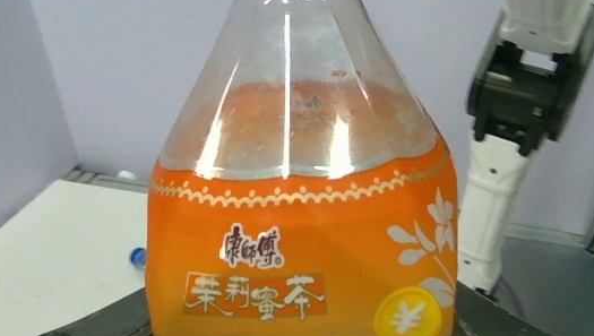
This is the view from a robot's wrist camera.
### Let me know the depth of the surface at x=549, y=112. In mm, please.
435 millimeters

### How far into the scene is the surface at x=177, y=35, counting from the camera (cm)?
87 centimeters

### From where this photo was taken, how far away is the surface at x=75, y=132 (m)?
1.05 meters

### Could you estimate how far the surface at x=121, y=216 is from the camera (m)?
0.91 meters

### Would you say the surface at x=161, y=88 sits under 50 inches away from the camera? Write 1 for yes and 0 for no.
1

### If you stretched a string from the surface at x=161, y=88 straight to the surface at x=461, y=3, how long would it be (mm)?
549 millimeters

